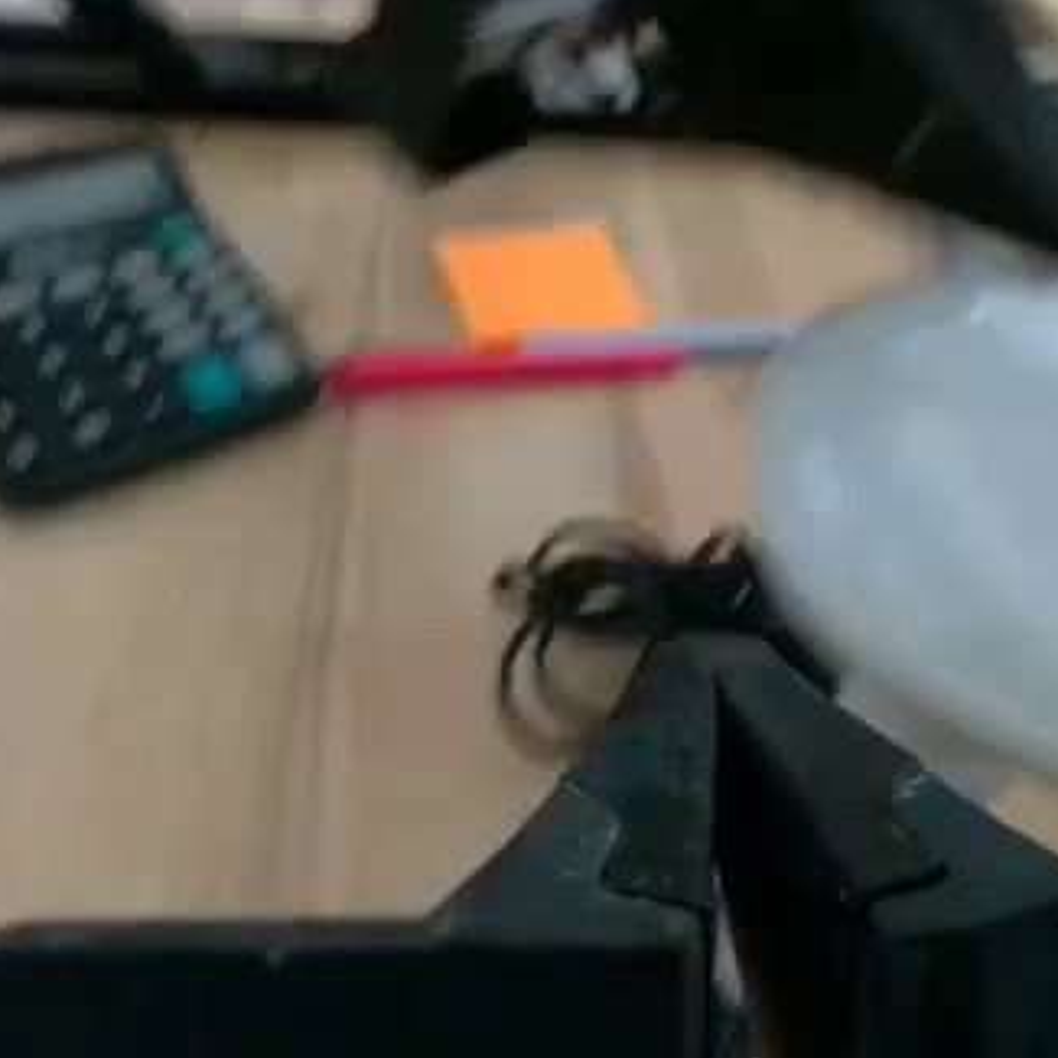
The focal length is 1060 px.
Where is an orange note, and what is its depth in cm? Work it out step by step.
Pixel: (535, 278)
Edge pixels: (451, 294), (622, 266)
Size in pixels = sqrt((622 - 451)^2 + (294 - 266)^2) = 173 px
True size: about 7.6 cm
Depth = focal length * true size / size in pixels = 1060 * 7.6 / 173 = 46.6 cm
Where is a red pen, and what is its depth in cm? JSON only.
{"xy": [385, 372], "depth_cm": 38.4}
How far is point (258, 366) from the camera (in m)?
0.364
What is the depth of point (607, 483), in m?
0.369
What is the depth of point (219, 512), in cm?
33.8
